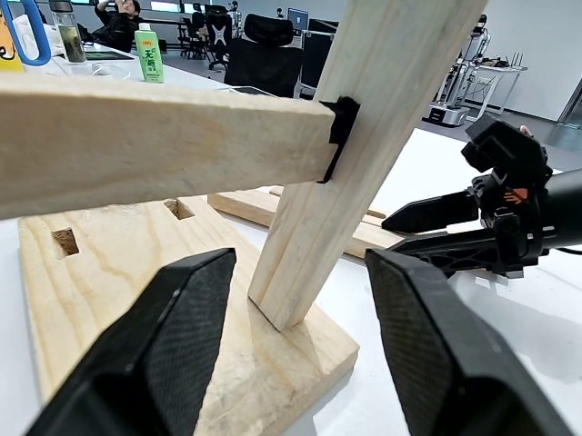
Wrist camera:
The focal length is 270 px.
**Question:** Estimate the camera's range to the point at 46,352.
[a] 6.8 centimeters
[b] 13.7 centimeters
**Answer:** b

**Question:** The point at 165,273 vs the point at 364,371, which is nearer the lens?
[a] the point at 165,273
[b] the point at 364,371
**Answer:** a

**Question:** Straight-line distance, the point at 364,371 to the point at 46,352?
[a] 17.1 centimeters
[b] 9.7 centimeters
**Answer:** a

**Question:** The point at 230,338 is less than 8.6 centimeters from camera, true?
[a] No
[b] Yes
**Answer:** a

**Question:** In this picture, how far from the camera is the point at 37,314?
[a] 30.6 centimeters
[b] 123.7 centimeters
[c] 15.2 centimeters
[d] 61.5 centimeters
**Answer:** c

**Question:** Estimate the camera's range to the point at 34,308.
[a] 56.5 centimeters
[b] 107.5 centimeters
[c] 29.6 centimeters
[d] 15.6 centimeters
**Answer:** d

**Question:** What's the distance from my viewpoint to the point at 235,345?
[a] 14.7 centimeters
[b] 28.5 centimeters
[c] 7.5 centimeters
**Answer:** a

